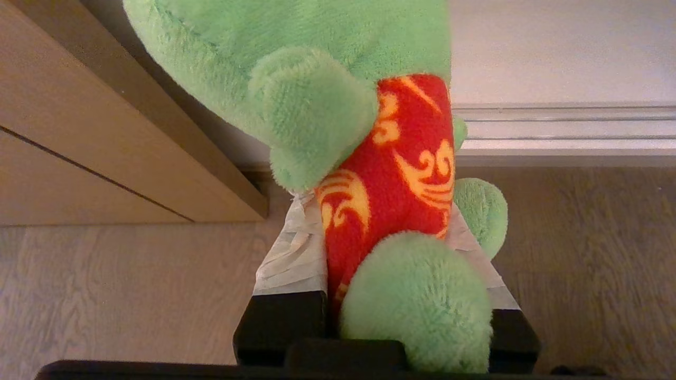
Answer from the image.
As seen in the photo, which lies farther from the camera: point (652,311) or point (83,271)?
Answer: For point (652,311) versus point (83,271), the deeper object is point (83,271).
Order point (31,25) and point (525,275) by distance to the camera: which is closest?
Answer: Comparing how far point (31,25) and point (525,275) are from the camera, the nearer is point (31,25).
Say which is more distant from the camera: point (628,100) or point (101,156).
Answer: In terms of distance to the camera, between point (628,100) and point (101,156) the larger belongs to point (628,100).
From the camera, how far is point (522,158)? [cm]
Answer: The distance between the camera and point (522,158) comes out to 74.8cm.
